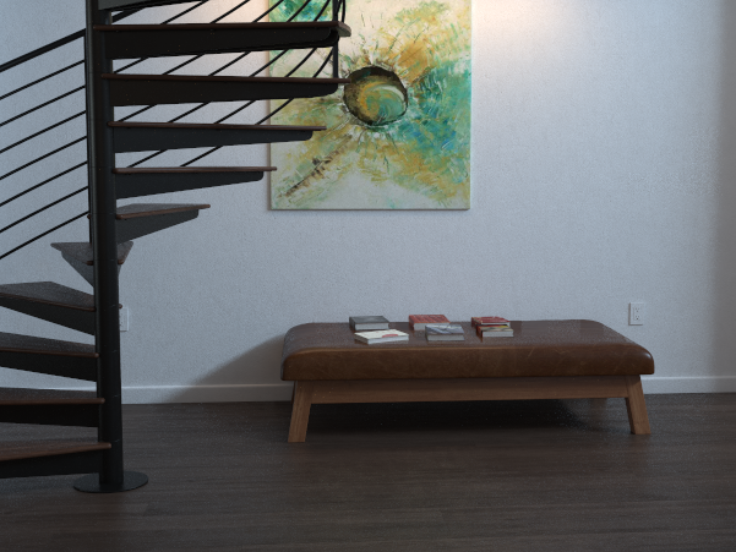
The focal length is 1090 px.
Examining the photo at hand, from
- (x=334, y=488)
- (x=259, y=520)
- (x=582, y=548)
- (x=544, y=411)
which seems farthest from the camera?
(x=544, y=411)

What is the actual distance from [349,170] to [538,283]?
4.04 ft

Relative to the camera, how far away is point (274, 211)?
5.96m

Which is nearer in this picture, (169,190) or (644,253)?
(169,190)

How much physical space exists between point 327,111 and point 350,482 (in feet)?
7.30

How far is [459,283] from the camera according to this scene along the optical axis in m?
6.05

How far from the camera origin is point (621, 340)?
210 inches

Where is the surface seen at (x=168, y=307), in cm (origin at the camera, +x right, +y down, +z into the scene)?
(-108, 17, 598)

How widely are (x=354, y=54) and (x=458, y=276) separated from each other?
1341mm

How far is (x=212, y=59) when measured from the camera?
585 centimetres

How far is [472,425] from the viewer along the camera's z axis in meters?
5.47

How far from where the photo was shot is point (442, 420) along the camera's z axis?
5582 mm

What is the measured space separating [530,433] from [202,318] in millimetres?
1918

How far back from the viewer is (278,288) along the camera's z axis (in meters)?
6.00

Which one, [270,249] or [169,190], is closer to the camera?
[169,190]

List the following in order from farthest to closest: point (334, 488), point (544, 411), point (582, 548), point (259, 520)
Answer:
1. point (544, 411)
2. point (334, 488)
3. point (259, 520)
4. point (582, 548)

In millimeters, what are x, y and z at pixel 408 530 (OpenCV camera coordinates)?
(148, 925, 3949)

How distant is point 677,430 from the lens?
534 centimetres

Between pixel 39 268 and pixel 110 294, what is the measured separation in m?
1.64

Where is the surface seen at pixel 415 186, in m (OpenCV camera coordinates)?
(0.26, -0.49, 5.97)

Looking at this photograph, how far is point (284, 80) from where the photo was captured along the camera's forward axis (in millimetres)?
4447

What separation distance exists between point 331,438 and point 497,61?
7.40 ft
